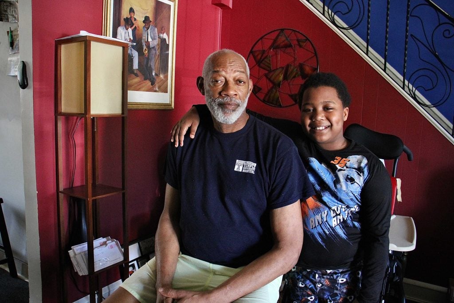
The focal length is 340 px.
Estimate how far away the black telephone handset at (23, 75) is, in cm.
190.9
